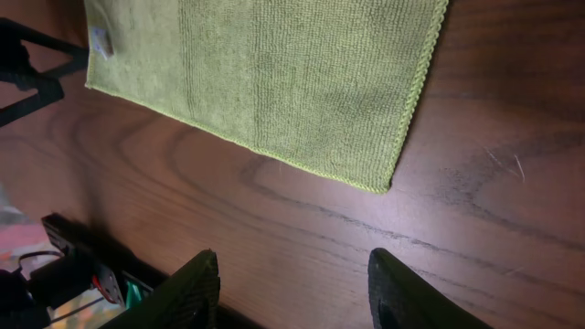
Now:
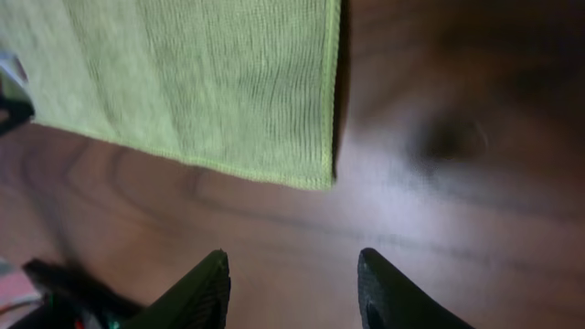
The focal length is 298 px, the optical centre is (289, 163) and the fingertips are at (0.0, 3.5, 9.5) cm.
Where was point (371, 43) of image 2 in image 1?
[449, 88]
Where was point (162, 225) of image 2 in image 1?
[209, 201]
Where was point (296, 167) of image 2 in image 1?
[363, 172]
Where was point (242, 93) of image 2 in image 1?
[328, 105]
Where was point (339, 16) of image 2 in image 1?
[429, 62]
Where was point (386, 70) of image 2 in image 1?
[454, 112]
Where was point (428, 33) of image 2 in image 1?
[494, 91]
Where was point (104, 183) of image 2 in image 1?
[159, 156]
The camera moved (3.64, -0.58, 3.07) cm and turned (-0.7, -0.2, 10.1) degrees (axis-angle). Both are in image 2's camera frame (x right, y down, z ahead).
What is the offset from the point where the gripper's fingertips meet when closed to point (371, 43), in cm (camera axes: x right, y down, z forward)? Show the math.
In image 1: (449, 88)
Lens distortion: small
Without the rotation = (449, 88) rotated by (0.7, 0.2, -10.1) degrees = (435, 57)
Parallax in x = 435 - 371 = 64 px
Pixels from centre = 435 - 289 = 146 px
Depth = (focal length * move right - pixels from centre * move ahead) / parallax = (298 * 3.64 - 146 * 3.07) / 64 = (1084.72 - 448.22) / 64 = 636.5 / 64 = 9.9 cm
Right of the camera = (x - centre x) * depth / focal length = (371 - 289) * 9.9 / 298 = 2.7 cm
Down from the camera = (y - centre y) * depth / focal length = (43 - 163) * 9.9 / 298 = -4.0 cm
Offset = (right, down, depth) - fingertips = (2.7, -4.0, 9.9) - (0.0, 3.5, 9.5) = (2.7, -7.5, 0.4) cm
Between the fingers? no
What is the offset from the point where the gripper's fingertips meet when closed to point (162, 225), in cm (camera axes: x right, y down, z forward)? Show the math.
In image 1: (209, 201)
Lens distortion: small
Without the rotation = (209, 201) rotated by (0.7, 0.2, -10.1) degrees = (218, 211)
Parallax in x = 218 - 162 = 56 px
Pixels from centre = 218 - 289 = -71 px
Depth = (focal length * move right - pixels from centre * move ahead) / parallax = (298 * 3.64 - (-71) * 3.07) / 56 = (1084.72 - (-217.97)) / 56 = 1302.69 / 56 = 23.3 cm
Right of the camera = (x - centre x) * depth / focal length = (162 - 289) * 23.3 / 298 = -9.9 cm
Down from the camera = (y - centre y) * depth / focal length = (225 - 163) * 23.3 / 298 = 4.8 cm
Offset = (right, down, depth) - fingertips = (-9.9, 4.8, 23.3) - (0.0, 3.5, 9.5) = (-9.9, 1.3, 13.8) cm
Between the fingers? no
